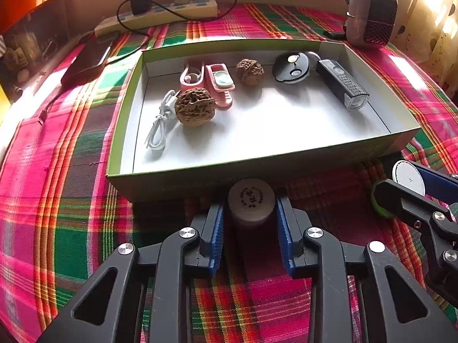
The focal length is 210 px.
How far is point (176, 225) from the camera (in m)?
0.114
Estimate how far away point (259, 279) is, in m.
0.098
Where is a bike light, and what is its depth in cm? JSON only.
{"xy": [344, 84], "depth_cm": 18.2}
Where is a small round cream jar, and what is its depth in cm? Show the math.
Pixel: (251, 203)
Endpoints: (242, 179), (262, 223)
Size in pixels = sqrt((262 - 242)^2 + (223 - 179)^2) = 48 px
True size: about 2.7 cm
Depth = focal length * true size / size in pixels = 210 * 2.7 / 48 = 11.8 cm
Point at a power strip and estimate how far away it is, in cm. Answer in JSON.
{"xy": [159, 14], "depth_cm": 30.6}
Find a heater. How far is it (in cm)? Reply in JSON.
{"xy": [372, 14], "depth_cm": 25.3}
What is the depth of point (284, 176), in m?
0.130
